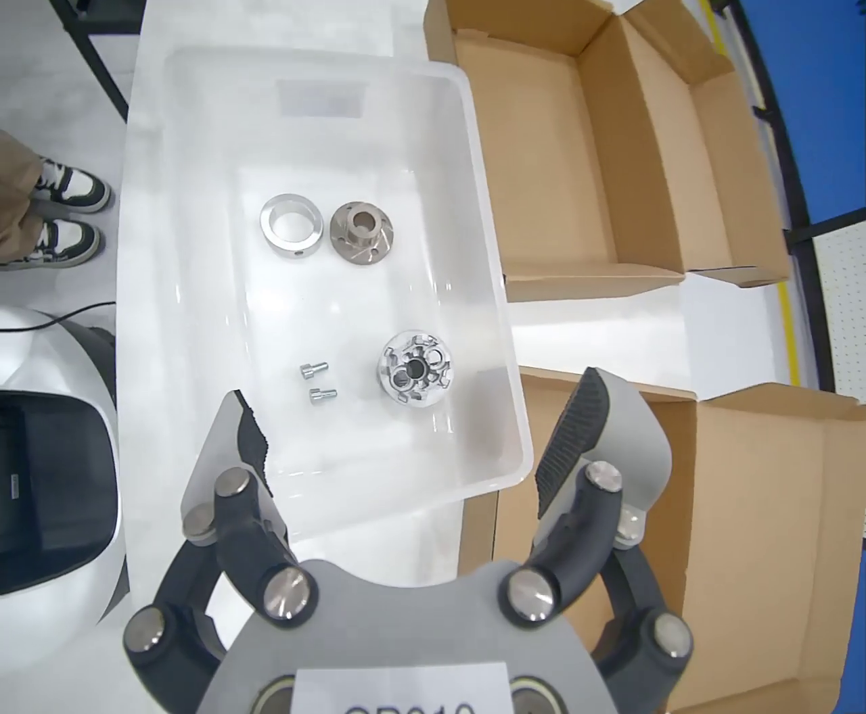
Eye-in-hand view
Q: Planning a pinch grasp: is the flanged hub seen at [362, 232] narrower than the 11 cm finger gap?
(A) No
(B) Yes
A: B
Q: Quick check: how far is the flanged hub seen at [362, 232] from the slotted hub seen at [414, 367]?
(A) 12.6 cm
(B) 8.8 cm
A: A
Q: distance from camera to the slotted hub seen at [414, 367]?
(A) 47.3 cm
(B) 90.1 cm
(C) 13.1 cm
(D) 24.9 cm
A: D
